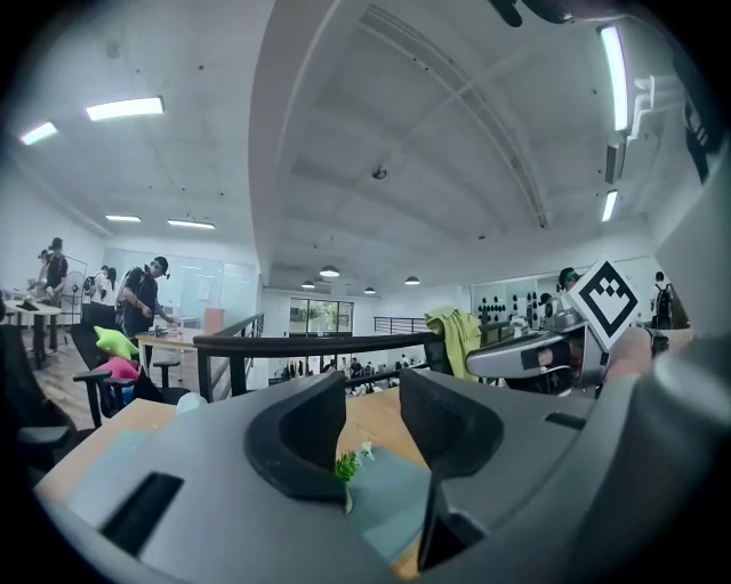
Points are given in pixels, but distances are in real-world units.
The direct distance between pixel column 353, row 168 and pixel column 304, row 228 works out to 9 ft.
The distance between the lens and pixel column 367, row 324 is 26 ft.
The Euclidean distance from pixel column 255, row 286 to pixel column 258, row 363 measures 8 ft.
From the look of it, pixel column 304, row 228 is 15 ft from the camera.
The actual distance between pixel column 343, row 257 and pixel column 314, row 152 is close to 14 ft.
